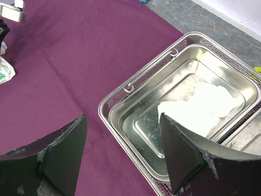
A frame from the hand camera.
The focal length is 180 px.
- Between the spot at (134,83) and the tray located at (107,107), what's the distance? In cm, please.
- ~6.5 centimeters
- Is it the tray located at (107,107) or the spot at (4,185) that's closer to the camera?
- the spot at (4,185)
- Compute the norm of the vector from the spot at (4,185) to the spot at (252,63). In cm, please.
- ~44.9 centimeters
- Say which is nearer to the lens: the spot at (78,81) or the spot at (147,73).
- the spot at (147,73)
